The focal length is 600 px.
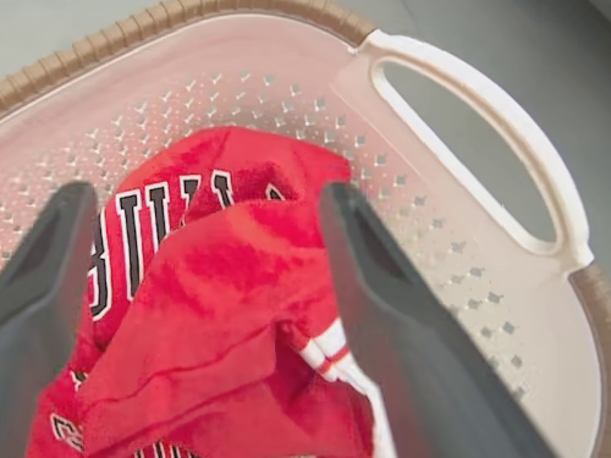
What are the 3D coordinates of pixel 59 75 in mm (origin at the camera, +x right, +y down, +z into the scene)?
(-94, -59, 215)

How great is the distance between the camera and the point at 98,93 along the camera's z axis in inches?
9.62

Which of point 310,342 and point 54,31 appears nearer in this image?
point 310,342

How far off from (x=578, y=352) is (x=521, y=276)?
0.033m

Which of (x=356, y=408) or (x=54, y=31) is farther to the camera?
(x=54, y=31)

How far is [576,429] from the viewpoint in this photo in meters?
0.214

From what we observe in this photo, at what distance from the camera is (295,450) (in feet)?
0.701

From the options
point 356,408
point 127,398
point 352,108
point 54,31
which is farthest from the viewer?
point 54,31

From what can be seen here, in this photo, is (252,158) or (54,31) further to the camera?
(54,31)

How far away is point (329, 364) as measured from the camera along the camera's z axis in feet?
0.732

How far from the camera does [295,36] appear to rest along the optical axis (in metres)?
0.243

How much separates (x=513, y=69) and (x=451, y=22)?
55 millimetres

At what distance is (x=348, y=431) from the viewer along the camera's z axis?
22.9 cm

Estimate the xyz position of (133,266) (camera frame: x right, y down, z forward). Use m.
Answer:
(-0.077, 0.017, 0.264)

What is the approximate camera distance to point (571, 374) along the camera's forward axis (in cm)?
22.3

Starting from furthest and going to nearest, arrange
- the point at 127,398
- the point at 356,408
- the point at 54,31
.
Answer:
1. the point at 54,31
2. the point at 356,408
3. the point at 127,398

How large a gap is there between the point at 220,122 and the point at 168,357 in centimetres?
13.7

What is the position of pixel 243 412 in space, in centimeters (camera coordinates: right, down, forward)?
(-2.1, 6.2, 20.8)

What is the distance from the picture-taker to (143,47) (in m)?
0.235

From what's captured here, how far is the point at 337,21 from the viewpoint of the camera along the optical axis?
0.754 feet

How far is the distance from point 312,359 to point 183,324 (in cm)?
4.8

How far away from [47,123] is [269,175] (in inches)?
3.87
